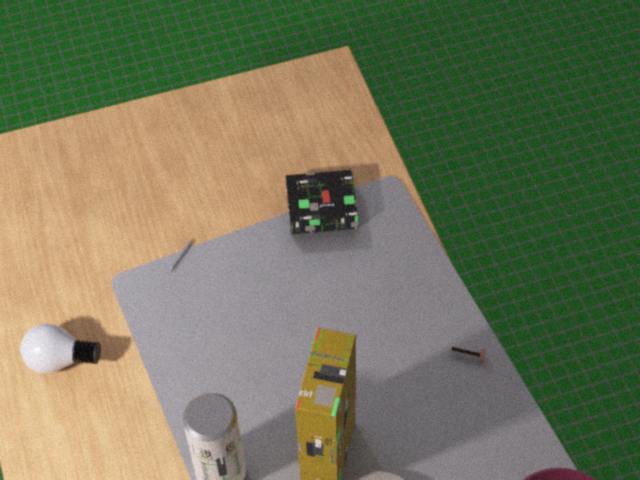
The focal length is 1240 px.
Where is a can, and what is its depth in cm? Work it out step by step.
Location: (214, 438)
Edge pixels: (188, 442), (239, 434)
Span in pixels = sqrt((239 - 188)^2 + (442 - 434)^2) = 52 px
True span ≈ 5.1 cm
Depth = focal length * true span / span in pixels = 1240 * 5.1 / 52 = 121.6 cm
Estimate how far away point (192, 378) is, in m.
1.39
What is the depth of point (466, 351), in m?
1.39
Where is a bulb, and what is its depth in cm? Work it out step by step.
Location: (56, 349)
Edge pixels: (21, 353), (83, 341)
Span in pixels = sqrt((83 - 21)^2 + (353 - 341)^2) = 63 px
True span ≈ 6.8 cm
Depth = focal length * true span / span in pixels = 1240 * 6.8 / 63 = 133.8 cm
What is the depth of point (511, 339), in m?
2.41
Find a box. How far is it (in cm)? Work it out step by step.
Location: (321, 202)
Edge pixels: (288, 204), (355, 199)
Span in pixels = sqrt((355 - 288)^2 + (204 - 199)^2) = 67 px
True span ≈ 8.1 cm
Depth = focal length * true span / span in pixels = 1240 * 8.1 / 67 = 149.9 cm
